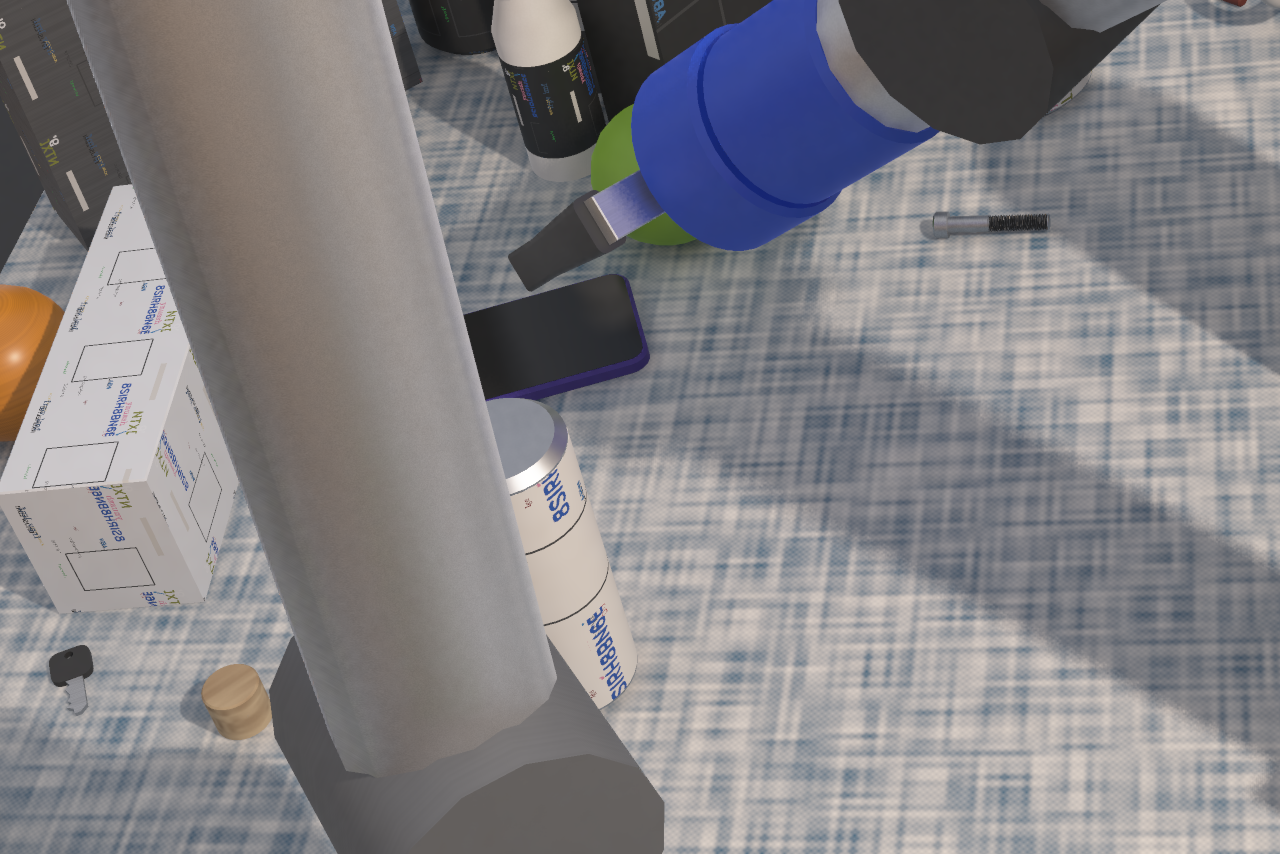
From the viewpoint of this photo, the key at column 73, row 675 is 1039 millimetres away.
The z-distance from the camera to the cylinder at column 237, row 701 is 983 millimetres.
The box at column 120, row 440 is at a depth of 1030 millimetres.
